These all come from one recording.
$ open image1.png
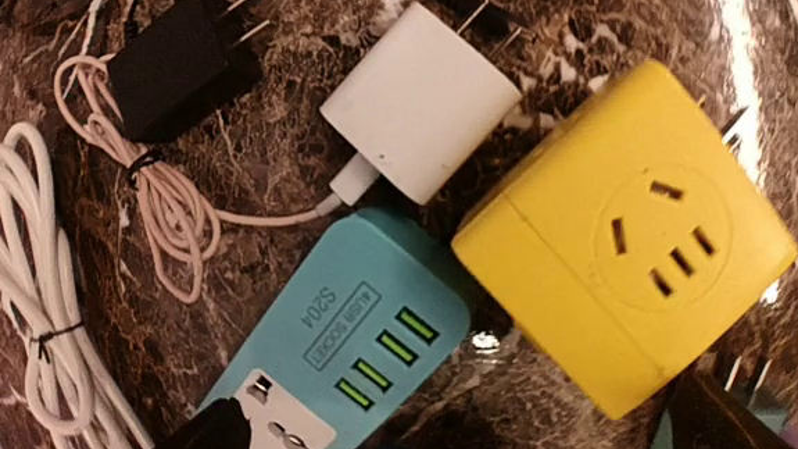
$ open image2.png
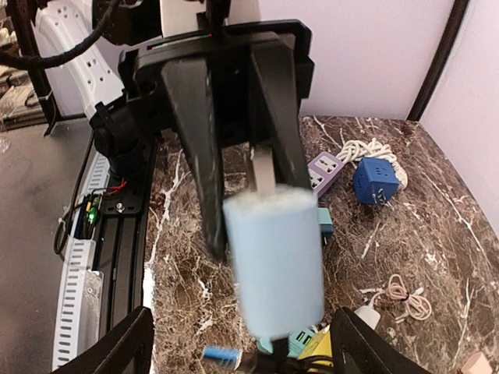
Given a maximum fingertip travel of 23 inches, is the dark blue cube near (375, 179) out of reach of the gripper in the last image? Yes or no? No
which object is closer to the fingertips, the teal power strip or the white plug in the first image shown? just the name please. The teal power strip
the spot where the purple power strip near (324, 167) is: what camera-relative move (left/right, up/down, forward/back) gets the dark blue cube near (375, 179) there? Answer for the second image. Left: 2.9 inches, up: 0.8 inches and forward: 2.0 inches
